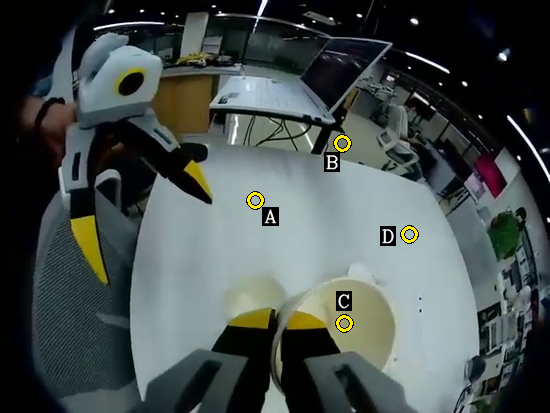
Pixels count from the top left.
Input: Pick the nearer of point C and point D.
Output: point C
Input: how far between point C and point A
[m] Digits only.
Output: 0.281
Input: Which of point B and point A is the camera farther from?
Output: point B
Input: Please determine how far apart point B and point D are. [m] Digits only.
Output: 2.184
